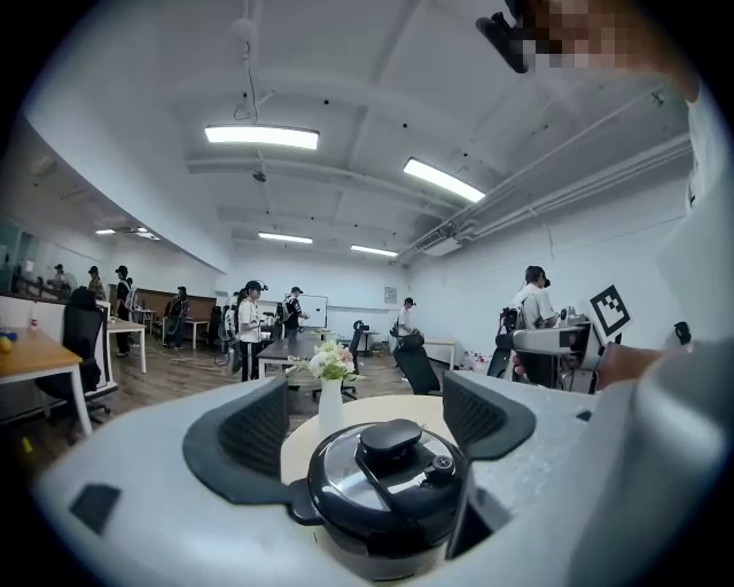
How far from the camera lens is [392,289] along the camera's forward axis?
588.8cm

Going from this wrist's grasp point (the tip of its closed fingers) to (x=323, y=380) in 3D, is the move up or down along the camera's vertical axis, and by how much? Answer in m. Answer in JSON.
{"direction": "down", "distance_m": 0.253}

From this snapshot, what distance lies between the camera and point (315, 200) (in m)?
3.350

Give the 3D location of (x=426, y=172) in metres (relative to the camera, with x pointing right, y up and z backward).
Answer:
(0.684, 1.411, -1.768)

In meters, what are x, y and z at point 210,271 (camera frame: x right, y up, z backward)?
(-4.635, 0.589, -4.039)

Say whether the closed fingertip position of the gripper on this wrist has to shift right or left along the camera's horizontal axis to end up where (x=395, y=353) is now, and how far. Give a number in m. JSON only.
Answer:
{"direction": "right", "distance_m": 0.247}

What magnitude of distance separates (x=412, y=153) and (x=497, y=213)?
2054mm

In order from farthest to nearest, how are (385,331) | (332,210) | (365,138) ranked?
1. (385,331)
2. (332,210)
3. (365,138)

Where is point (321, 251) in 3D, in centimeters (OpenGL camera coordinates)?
(-145.7, 123.8, -523.9)

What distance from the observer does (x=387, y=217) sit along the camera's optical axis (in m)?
3.890

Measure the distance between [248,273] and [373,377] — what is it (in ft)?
14.564

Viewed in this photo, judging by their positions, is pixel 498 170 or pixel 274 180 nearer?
pixel 498 170

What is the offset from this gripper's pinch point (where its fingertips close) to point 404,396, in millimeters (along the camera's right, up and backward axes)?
(199, -554, -792)

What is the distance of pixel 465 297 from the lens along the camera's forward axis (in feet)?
12.355

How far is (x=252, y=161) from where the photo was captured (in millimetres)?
2118

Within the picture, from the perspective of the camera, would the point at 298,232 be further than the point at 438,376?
Yes

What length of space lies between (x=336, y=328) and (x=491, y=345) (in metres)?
4.041

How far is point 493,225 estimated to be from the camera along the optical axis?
8.340 ft

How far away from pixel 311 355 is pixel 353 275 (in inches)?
154.48

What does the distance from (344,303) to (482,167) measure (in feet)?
15.556

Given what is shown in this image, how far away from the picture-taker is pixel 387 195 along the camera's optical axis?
9.713 ft

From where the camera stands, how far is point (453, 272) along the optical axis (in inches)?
164.89

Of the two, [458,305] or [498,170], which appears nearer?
[498,170]

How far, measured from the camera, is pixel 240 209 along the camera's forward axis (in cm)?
335.5

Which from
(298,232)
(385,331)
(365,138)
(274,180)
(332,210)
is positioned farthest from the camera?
(385,331)

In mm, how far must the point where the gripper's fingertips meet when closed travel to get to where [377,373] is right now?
3821

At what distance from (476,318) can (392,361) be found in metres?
2.402
